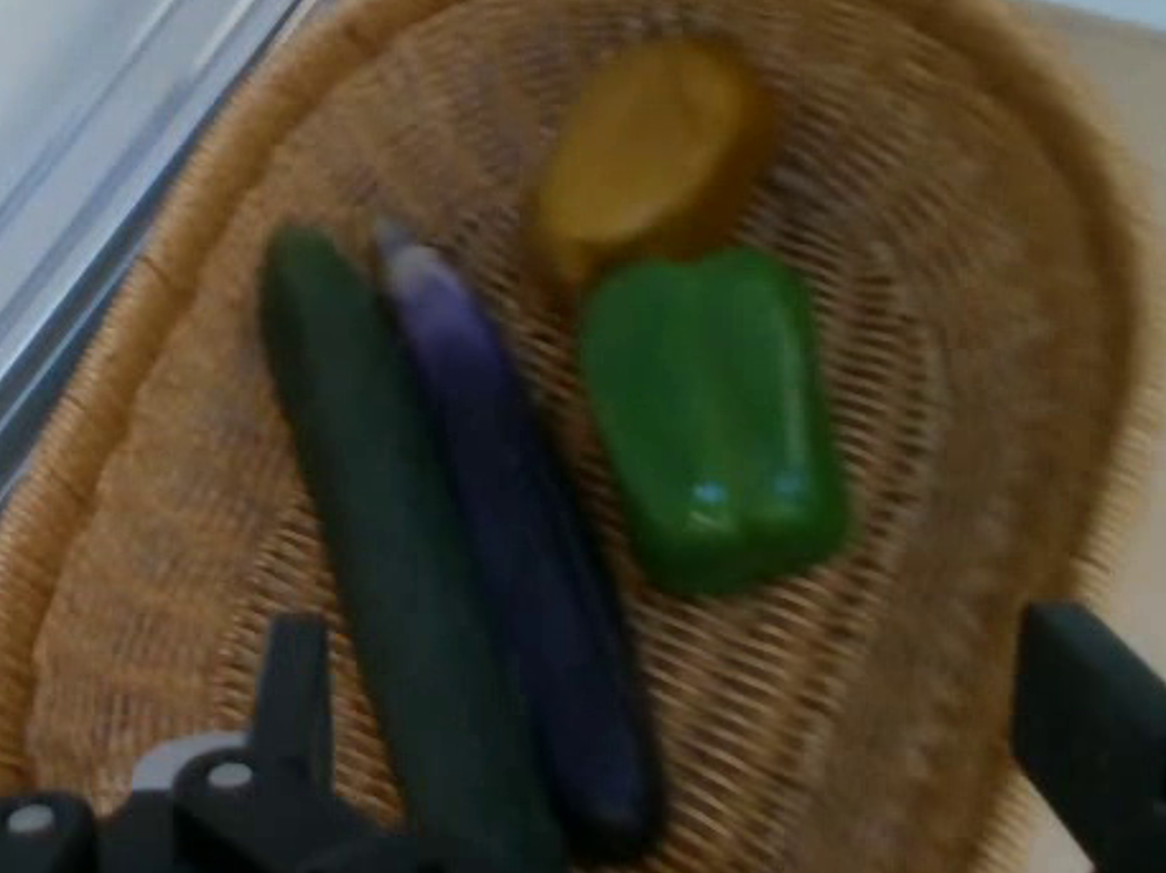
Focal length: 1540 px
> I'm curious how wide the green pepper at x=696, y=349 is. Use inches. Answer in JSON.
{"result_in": 2.2}
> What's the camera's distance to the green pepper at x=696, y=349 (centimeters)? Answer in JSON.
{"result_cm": 39.7}
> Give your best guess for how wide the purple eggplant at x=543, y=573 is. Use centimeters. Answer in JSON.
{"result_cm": 3.1}
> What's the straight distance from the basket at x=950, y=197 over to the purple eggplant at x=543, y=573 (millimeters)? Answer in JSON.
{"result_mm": 155}
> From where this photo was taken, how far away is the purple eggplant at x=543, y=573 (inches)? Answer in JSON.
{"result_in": 16.0}
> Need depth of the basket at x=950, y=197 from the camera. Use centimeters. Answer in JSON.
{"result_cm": 42.8}
